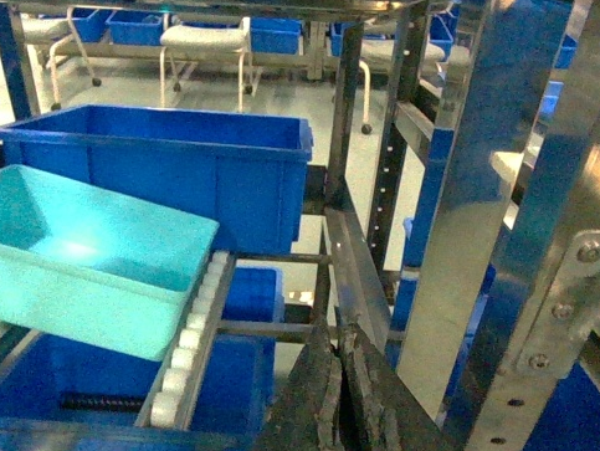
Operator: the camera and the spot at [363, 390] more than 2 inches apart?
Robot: yes
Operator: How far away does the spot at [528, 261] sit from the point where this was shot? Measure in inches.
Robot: 12.0 inches
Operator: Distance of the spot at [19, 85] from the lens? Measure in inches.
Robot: 40.4 inches
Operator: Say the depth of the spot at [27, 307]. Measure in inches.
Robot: 21.5 inches
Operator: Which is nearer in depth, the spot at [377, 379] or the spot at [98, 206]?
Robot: the spot at [377, 379]
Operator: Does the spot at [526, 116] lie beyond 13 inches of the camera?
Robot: no
